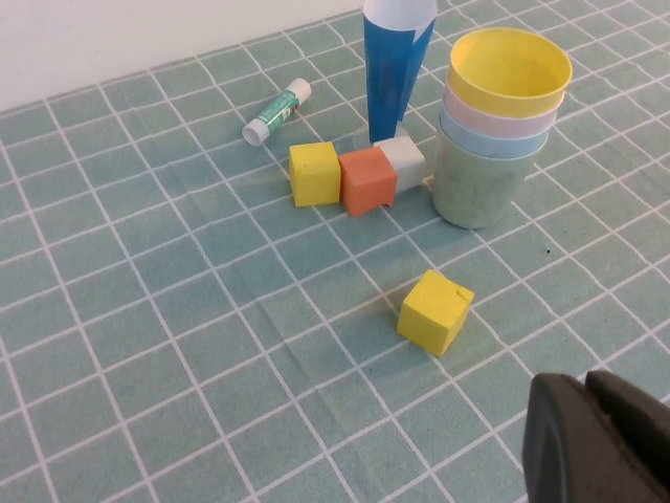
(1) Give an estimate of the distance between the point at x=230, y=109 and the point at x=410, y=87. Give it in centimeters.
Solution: The real-world distance between the point at x=230, y=109 and the point at x=410, y=87 is approximately 17.2 cm.
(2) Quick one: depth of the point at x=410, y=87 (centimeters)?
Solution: The camera sees the point at x=410, y=87 at a depth of 50.1 cm.
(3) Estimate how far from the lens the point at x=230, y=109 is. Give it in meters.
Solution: The distance from the camera to the point at x=230, y=109 is 0.577 m.
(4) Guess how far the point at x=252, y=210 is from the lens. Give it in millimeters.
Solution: The point at x=252, y=210 appears at a camera distance of 500 mm.
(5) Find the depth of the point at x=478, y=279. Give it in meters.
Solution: The distance between the lens and the point at x=478, y=279 is 0.467 m.
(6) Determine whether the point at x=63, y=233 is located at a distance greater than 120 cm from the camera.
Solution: no
